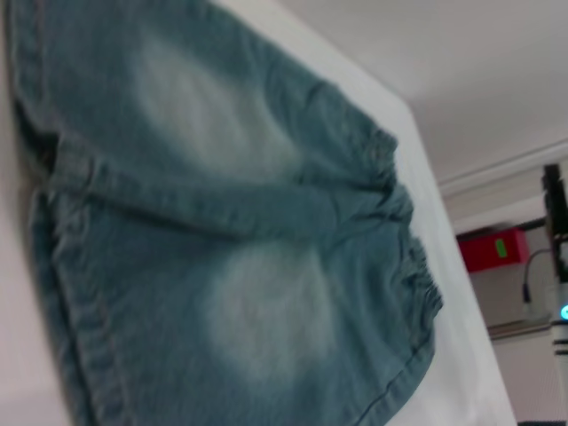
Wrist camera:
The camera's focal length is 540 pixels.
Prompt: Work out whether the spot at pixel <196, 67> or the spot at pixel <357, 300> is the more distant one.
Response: The spot at pixel <357, 300>

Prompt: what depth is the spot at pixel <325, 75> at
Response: Around 62.3 cm

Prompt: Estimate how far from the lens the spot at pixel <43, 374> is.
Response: Around 22.0 cm

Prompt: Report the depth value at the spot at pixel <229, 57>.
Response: Around 42.9 cm

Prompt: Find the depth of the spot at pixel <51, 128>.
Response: Around 24.7 cm

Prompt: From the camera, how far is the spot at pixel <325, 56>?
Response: Around 64.7 cm

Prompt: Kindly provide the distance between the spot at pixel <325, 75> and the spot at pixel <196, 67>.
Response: Around 26.8 cm

